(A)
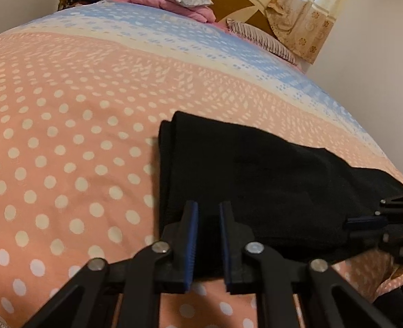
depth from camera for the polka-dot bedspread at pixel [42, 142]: The image puts the polka-dot bedspread at pixel [42, 142] at a depth of 12.6 centimeters.
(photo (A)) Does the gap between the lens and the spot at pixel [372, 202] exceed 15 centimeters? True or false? true
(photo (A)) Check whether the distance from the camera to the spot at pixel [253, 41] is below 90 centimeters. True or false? false
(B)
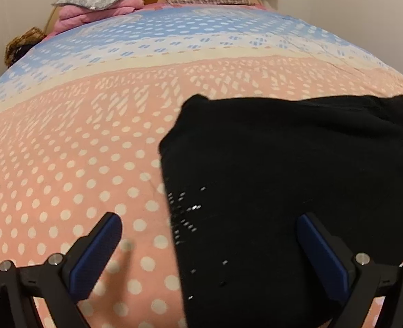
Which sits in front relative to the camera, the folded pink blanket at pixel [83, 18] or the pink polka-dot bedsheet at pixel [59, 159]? The folded pink blanket at pixel [83, 18] and the pink polka-dot bedsheet at pixel [59, 159] differ in depth, and the closer of them is the pink polka-dot bedsheet.
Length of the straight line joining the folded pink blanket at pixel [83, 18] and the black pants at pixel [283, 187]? The segment joining the folded pink blanket at pixel [83, 18] and the black pants at pixel [283, 187] has a length of 138.7 centimeters.
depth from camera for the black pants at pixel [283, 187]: The black pants at pixel [283, 187] are at a depth of 12.3 centimeters.
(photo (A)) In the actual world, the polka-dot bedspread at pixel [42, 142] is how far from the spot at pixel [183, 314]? The segment joining the polka-dot bedspread at pixel [42, 142] and the spot at pixel [183, 314] has a length of 15.1 centimeters.
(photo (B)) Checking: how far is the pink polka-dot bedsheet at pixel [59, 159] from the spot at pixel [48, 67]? A straight line from the pink polka-dot bedsheet at pixel [59, 159] to the spot at pixel [48, 67] would be 41.8 centimeters long.
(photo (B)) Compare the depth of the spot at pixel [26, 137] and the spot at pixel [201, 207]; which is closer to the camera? Checking the spot at pixel [26, 137] against the spot at pixel [201, 207], the one with less depth is the spot at pixel [201, 207].
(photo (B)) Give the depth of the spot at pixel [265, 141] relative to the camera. The z-distance from the camera to the spot at pixel [265, 141] is 14.2 centimeters.
